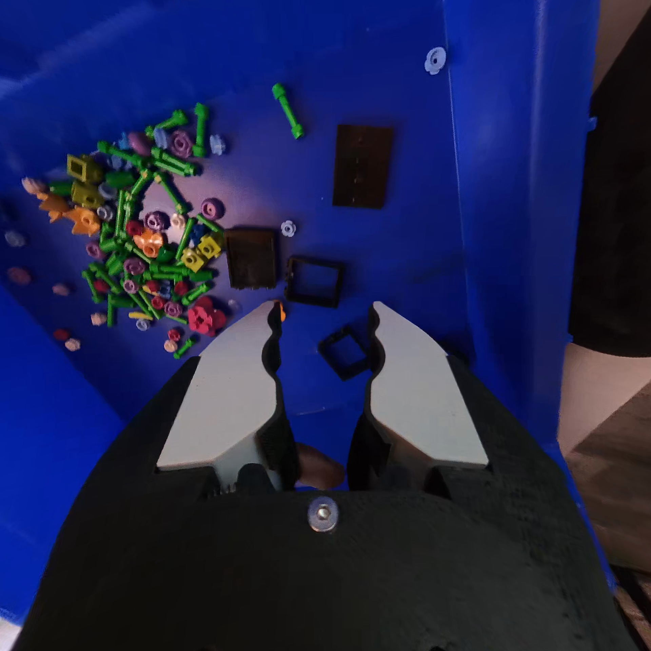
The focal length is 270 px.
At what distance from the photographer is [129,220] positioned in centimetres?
13.8

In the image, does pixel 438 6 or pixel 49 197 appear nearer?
pixel 438 6

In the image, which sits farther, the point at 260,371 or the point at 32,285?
the point at 32,285

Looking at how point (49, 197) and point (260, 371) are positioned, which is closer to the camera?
point (260, 371)

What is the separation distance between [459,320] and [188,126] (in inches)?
6.58

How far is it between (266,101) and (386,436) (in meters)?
0.14

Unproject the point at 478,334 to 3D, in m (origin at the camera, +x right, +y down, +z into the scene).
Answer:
(0.086, 0.005, 0.153)

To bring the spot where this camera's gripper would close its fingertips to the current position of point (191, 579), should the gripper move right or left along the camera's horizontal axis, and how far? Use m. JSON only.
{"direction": "left", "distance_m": 0.020}

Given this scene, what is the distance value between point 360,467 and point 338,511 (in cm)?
6.2

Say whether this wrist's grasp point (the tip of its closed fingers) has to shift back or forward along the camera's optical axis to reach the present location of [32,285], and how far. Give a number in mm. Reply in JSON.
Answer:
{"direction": "forward", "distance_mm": 19}

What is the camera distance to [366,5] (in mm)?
91

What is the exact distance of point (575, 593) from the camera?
0.04 metres

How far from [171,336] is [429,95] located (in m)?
0.18

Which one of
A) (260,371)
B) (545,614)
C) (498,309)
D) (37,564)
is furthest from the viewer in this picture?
(37,564)

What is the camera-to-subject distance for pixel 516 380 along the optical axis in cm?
12.8

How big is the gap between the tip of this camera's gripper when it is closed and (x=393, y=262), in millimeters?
44

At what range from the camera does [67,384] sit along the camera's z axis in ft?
0.61

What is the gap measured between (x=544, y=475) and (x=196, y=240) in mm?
157

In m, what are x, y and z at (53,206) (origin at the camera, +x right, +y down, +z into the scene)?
(-0.130, -0.057, 0.131)

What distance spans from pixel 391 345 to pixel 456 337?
0.09m

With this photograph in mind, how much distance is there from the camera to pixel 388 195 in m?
0.13

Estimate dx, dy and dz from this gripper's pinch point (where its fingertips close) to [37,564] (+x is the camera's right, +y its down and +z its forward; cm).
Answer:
(-16.2, 14.5, 1.1)

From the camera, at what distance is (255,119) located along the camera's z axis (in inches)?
4.69

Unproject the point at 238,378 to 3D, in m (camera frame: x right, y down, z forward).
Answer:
(-0.027, 0.016, 0.083)

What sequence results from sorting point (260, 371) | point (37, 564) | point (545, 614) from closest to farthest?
point (545, 614)
point (260, 371)
point (37, 564)

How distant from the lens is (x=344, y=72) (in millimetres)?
110

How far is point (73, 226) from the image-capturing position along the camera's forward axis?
0.476 ft
